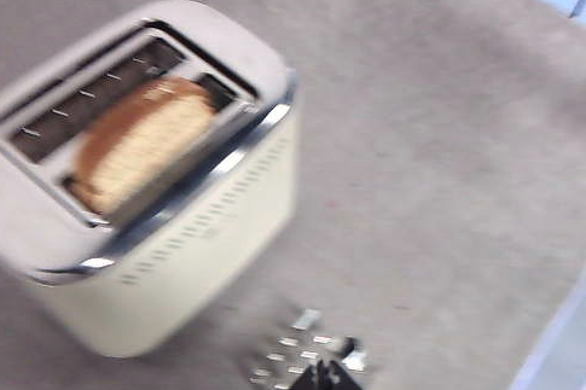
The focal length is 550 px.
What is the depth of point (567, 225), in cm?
60.7
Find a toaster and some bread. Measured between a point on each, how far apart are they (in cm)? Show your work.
Toaster: pixel (126, 273), depth ~ 36.8 cm
Bread: pixel (158, 122), depth ~ 34.1 cm
Offset across the image ~ 9.9 cm
Depth offset = 36.8 - 34.1 = 2.7 cm
Distance = sqrt(offset across the image**2 + depth offset**2) = sqrt(9.9**2 + 2.7**2) = 10.3 cm
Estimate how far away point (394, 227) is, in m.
0.588
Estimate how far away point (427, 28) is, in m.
0.736
